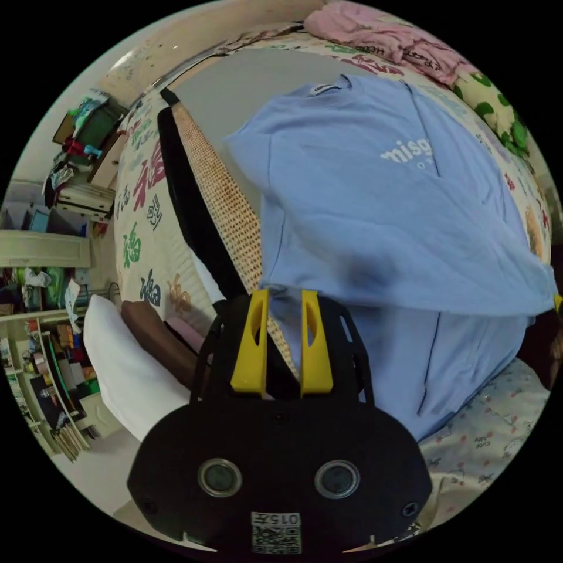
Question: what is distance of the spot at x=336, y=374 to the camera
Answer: 0.07 m

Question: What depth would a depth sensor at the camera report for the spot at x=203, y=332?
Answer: 0.25 m

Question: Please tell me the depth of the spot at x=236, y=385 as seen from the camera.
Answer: 0.06 m

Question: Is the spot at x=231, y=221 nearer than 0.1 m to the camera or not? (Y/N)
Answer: N

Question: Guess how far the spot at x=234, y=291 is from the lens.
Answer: 0.22 m

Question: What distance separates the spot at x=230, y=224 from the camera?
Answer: 0.22 m

